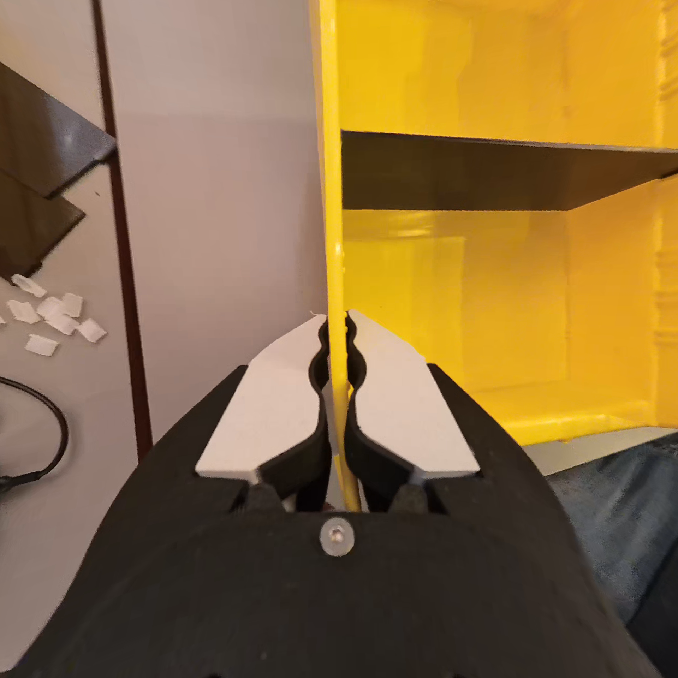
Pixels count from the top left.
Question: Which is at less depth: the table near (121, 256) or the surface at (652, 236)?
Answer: The surface at (652, 236), by the look of it.

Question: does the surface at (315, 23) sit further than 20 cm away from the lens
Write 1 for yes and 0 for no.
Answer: 0

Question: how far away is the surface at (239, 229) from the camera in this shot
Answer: Approximately 23.9 cm.

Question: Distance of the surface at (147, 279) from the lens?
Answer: 21.7 cm.

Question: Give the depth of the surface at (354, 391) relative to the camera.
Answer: 10.3 cm or so.

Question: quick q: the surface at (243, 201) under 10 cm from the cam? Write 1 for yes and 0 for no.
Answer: 0

